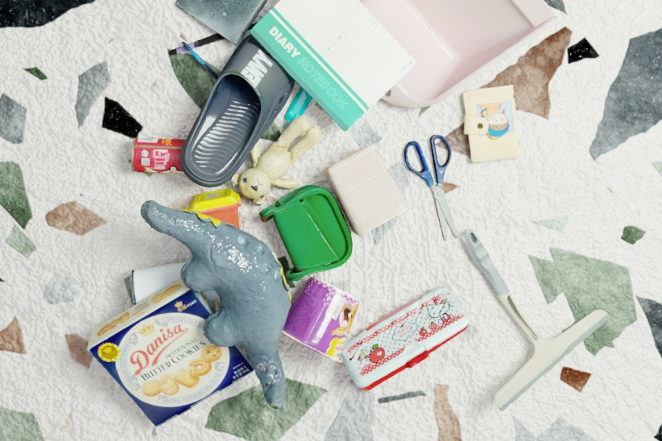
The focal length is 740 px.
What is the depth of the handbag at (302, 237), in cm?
113.1
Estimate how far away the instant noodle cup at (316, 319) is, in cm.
112.0
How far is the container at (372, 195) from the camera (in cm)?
112.3
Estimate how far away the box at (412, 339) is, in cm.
112.7
